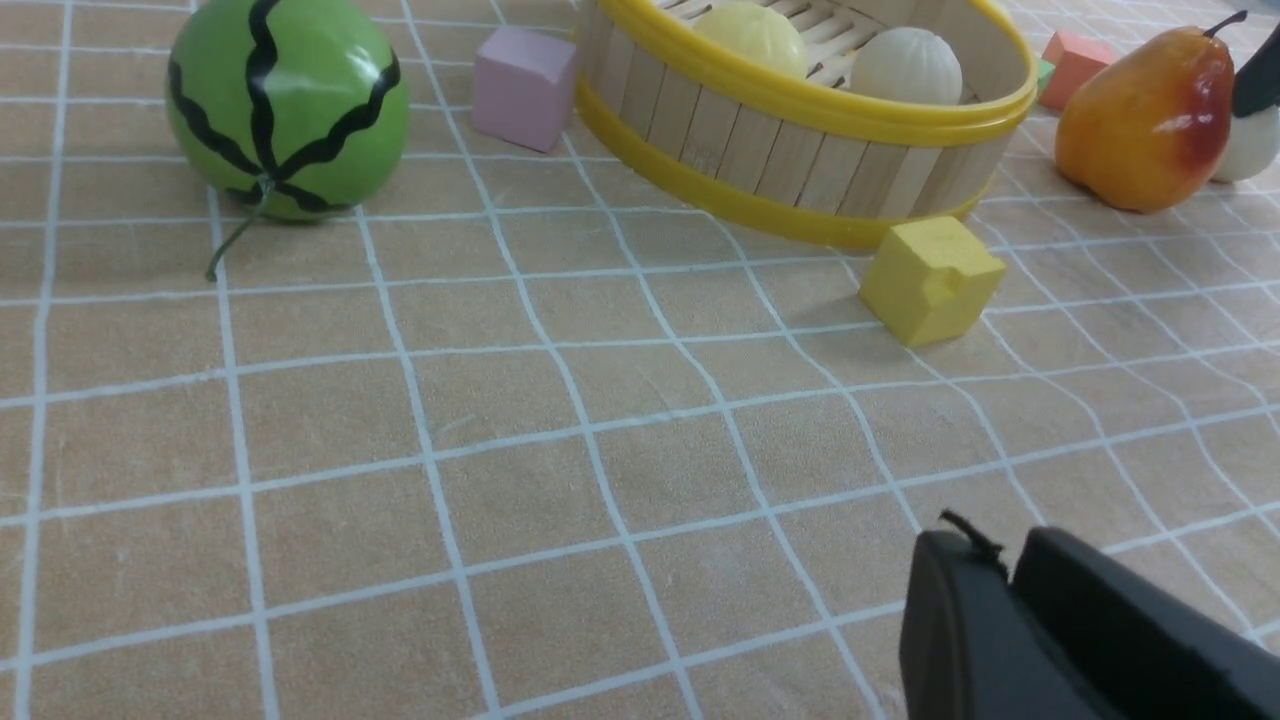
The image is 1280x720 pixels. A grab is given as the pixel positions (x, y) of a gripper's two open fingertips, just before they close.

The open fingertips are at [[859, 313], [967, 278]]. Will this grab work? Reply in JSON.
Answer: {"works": true}

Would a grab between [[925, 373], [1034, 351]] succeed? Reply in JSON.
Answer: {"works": false, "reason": "misses"}

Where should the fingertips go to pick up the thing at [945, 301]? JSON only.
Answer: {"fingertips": [[861, 314], [1005, 318]]}

